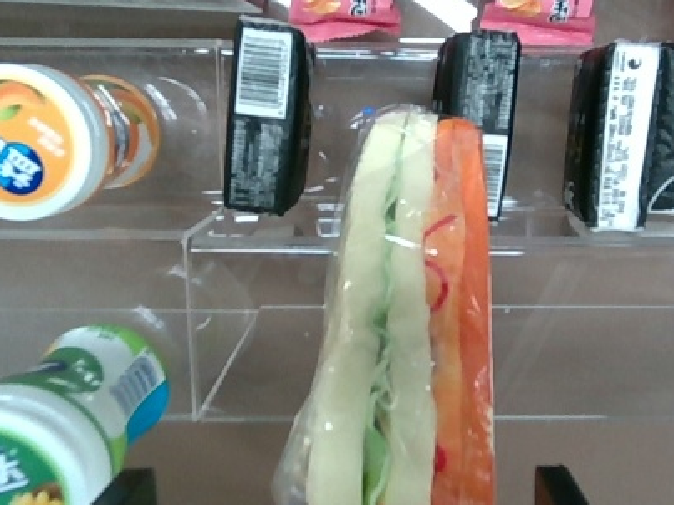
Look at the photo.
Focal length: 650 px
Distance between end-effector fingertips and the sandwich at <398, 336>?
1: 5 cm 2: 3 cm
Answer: 1
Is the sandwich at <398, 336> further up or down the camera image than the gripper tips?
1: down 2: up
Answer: 2
